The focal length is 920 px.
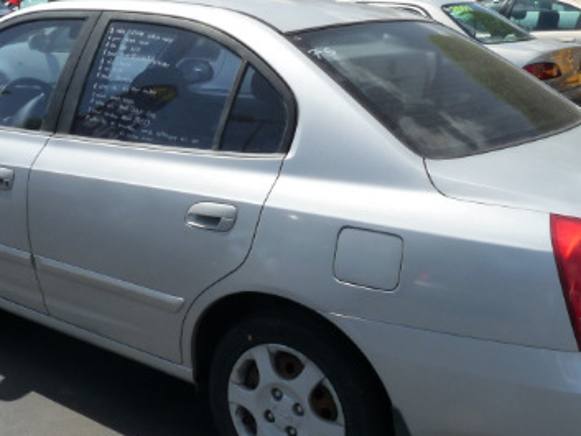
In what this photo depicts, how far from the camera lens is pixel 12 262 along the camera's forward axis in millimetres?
3553

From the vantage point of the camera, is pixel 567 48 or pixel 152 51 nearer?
pixel 152 51

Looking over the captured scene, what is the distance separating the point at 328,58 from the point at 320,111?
0.89 ft

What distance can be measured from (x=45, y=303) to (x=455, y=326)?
5.73 ft

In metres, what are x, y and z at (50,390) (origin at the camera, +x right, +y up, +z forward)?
(-0.99, -0.71, 3.75)

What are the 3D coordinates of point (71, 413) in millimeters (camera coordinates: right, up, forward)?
(-859, -768, 3569)

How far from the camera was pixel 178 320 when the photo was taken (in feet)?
10.0

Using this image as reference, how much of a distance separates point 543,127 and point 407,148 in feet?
2.46

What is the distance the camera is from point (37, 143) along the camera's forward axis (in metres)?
3.49

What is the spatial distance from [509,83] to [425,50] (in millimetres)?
362

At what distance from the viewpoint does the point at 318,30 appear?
126 inches

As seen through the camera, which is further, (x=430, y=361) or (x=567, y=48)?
(x=567, y=48)

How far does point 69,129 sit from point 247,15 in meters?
0.82

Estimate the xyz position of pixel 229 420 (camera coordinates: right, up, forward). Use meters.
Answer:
(-0.20, -0.68, 3.05)

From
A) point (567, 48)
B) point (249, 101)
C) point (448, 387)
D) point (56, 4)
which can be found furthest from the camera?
point (567, 48)

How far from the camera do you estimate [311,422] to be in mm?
2833

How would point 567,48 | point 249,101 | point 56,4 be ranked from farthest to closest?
point 567,48 > point 56,4 > point 249,101

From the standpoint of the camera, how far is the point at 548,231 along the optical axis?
2.41 meters

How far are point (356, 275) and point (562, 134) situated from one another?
1.09m

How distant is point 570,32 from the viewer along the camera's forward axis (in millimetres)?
10972

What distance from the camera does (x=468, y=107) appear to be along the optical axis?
311cm

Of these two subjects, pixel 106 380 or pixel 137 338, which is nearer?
pixel 137 338

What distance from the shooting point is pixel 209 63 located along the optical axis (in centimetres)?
312
